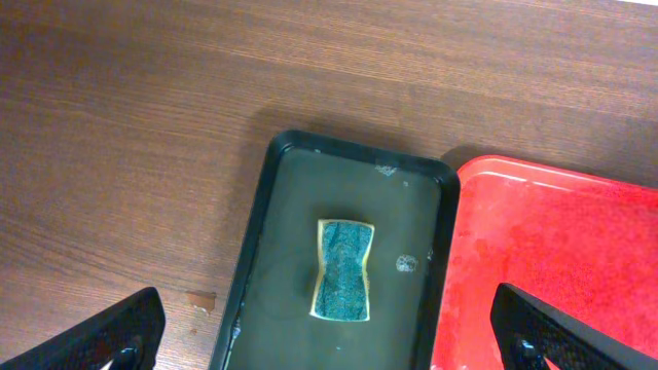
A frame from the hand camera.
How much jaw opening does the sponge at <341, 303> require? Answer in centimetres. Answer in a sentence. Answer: The sponge at <341, 303> has a width of 4.6 centimetres.
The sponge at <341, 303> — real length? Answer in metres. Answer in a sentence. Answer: The longest measurement of the sponge at <341, 303> is around 0.091 metres.
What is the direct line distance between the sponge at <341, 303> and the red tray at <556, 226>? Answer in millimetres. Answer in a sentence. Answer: As the crow flies, the sponge at <341, 303> to the red tray at <556, 226> is 239 millimetres.
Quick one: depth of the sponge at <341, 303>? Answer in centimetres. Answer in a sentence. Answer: Measured from the camera, the sponge at <341, 303> is 30.5 centimetres away.
